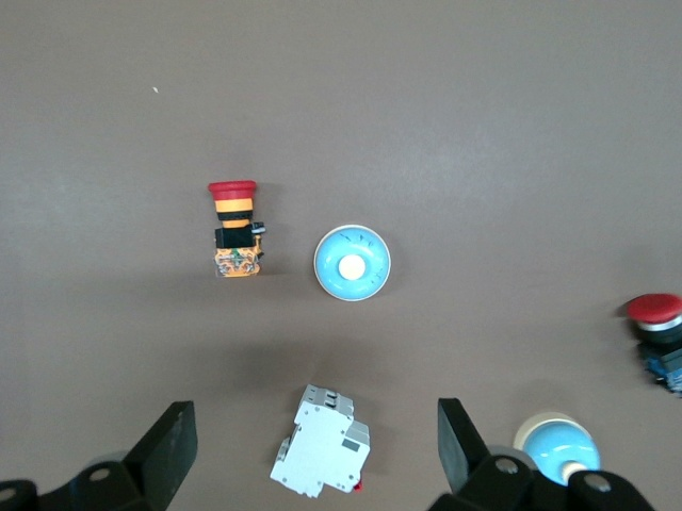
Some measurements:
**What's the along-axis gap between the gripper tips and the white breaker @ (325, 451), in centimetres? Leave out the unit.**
15.6

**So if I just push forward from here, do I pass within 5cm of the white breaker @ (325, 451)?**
no

